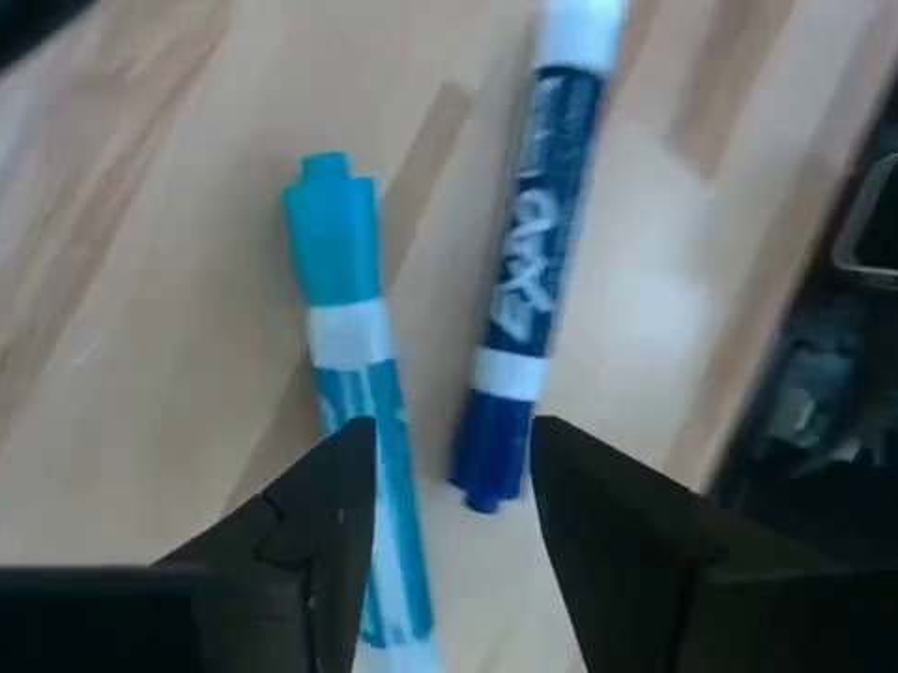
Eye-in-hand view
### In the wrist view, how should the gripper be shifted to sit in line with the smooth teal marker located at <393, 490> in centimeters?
left 1.2 cm, then down 1.7 cm

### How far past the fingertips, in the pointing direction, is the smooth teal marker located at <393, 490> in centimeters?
about 1.2 cm

